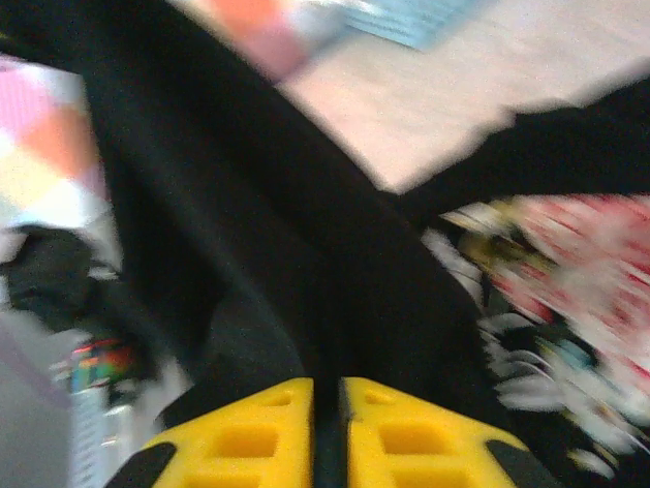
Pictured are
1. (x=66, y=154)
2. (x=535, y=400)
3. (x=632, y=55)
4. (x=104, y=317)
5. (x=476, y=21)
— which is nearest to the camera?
(x=535, y=400)

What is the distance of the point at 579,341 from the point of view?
0.230 meters

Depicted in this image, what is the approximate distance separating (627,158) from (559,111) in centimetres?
6.2

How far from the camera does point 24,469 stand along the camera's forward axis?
424 mm

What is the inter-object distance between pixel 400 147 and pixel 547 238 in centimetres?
22.3

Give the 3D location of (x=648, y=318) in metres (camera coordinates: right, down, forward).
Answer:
(0.173, 0.040, 0.216)

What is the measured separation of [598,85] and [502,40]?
0.445ft

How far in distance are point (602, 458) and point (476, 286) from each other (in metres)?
0.106

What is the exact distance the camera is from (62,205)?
2.198ft

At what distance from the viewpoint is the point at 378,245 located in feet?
0.426

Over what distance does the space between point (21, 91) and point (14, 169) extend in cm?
12.2

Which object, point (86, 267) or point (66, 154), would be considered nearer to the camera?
point (86, 267)

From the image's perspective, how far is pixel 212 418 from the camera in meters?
0.071

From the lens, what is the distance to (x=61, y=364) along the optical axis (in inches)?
19.56

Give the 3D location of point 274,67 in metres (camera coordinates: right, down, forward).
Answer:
(-0.085, -0.295, 0.677)

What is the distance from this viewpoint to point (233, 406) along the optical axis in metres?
0.076

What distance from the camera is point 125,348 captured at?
440mm

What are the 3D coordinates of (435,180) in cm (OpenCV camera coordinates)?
(9.4, -5.4, 34.5)

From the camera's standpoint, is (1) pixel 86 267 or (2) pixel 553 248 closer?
(2) pixel 553 248

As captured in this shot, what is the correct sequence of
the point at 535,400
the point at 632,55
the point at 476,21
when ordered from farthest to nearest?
1. the point at 476,21
2. the point at 632,55
3. the point at 535,400

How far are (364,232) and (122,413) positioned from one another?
38.9 centimetres

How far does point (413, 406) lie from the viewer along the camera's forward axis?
74 millimetres
